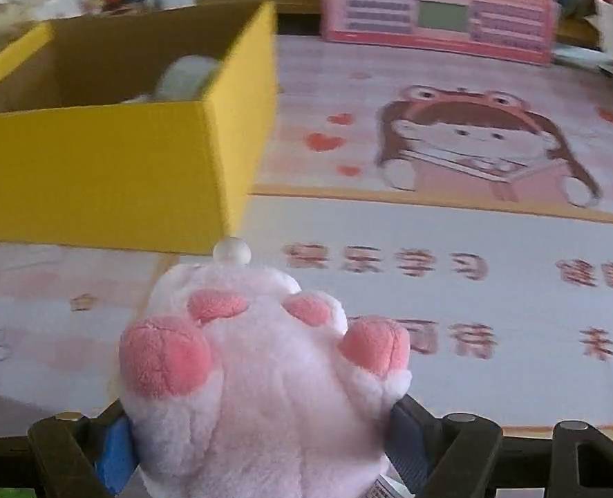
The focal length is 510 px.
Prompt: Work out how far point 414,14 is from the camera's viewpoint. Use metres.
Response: 0.624

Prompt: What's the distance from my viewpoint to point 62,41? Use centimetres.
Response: 45.7

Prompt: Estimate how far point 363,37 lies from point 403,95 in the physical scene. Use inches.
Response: 6.3

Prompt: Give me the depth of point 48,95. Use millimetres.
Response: 471

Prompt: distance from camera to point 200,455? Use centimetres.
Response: 10.3

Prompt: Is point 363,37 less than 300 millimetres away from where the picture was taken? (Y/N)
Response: N.

